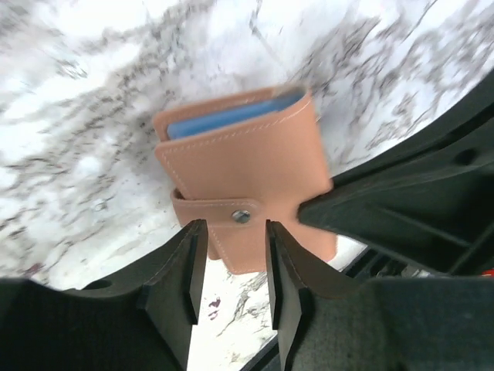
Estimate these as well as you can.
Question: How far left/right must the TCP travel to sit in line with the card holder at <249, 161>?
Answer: 0.7 centimetres to the right

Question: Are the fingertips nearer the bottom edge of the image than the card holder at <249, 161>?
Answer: yes

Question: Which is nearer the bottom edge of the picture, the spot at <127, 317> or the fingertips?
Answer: the spot at <127, 317>

